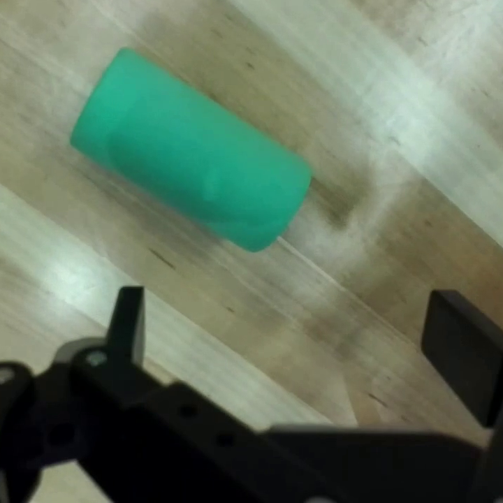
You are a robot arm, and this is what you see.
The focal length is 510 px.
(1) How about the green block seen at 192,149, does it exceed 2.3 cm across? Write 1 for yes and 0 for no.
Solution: 1
